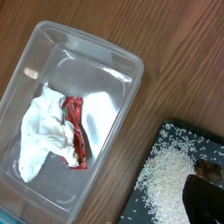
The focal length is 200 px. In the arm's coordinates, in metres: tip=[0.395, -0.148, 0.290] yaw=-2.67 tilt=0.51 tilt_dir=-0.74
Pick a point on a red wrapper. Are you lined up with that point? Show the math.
Red wrapper: pixel (75, 130)
Spot straight below the gripper: (116, 136)
Offset right in the image: about -0.074 m
Offset up in the image: about 0.011 m
Image right, in the arm's axes = (cos(yaw), sin(yaw)) = (cos(-2.67), sin(-2.67)) = (-0.891, -0.454)
Image up, in the arm's axes = (-sin(yaw), cos(yaw)) = (0.454, -0.891)
Move = offset right * image right + offset up * image up = -0.074 * (-0.891, -0.454) + 0.011 * (0.454, -0.891) = (0.071, 0.024) m
New position = tip + move = (0.395, -0.148) + (0.071, 0.024) = (0.466, -0.124) m
Length of the move = sqrt(0.071^2 + 0.024^2) = 0.075 m
Lined up (within 0.02 m)? 0.075 >= 0.02, so no
